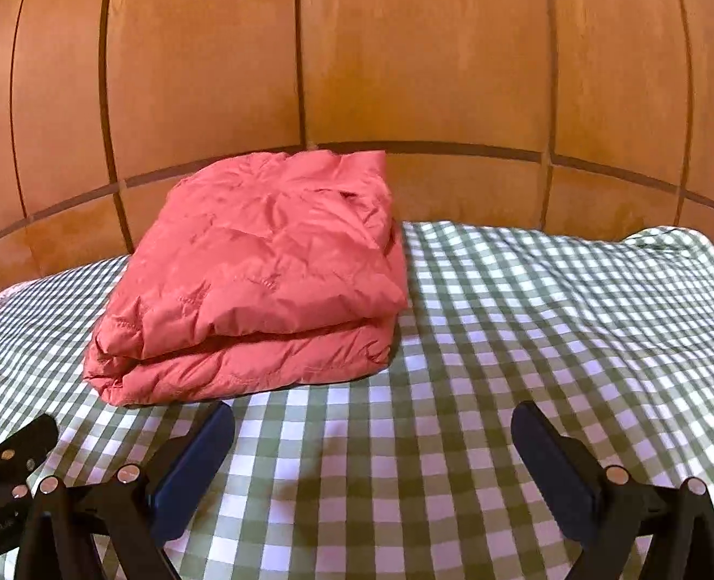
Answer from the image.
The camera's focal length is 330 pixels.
**Question:** The surface at (109,238) and the surface at (547,69): which is further from the camera?
**Answer:** The surface at (109,238).

**Question:** Is the distance from the camera to the surface at (107,444) smaller than the distance from the camera to the surface at (369,509)? Answer yes or no.
**Answer:** No.

**Question:** For the log: distance between the surface at (107,444) and the surface at (547,69)? A rough figure will do. Write numbers in words.
**Answer:** Sixty-nine centimetres.

**Question:** How far does the camera sit from the surface at (559,238)? A rough figure will do. Write numbers in words.
**Answer:** Forty-three centimetres.

